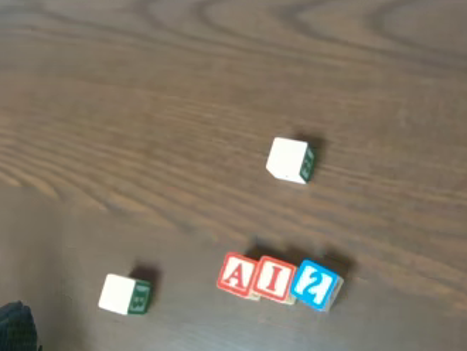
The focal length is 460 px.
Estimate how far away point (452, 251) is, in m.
0.354
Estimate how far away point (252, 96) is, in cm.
46.3
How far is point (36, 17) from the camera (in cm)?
62.6
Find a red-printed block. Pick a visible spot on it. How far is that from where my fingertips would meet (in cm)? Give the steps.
Where the fingertips would meet: at (252, 336), depth ≈ 9.5 cm
Red-printed block: at (239, 268), depth ≈ 37.7 cm
Ahead = object depth - fingertip depth = 37.7 - 9.5 = 28.2 cm
Right of the fingertips ≈ -1.1 cm
Down from the fingertips ≈ 4.8 cm
Total distance = sqrt(ahead^2 + right^2 + down^2) = sqrt(28.2^2 + (-1.1)^2 + 4.8^2) = 28.6 cm
